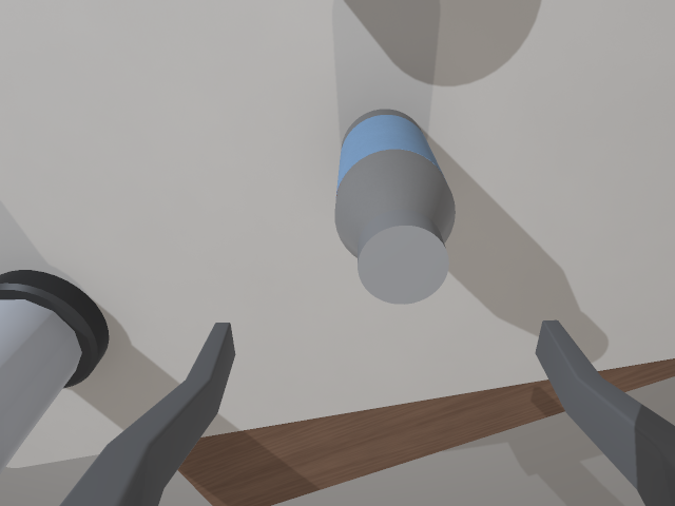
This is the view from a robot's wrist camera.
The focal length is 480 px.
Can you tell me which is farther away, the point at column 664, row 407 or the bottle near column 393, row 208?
point at column 664, row 407
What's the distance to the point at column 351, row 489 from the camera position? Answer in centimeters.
167
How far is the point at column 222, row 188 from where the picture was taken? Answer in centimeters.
29
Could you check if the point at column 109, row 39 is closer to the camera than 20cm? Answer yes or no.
No
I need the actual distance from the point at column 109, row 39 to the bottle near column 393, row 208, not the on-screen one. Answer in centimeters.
19
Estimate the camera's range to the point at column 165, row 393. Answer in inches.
15
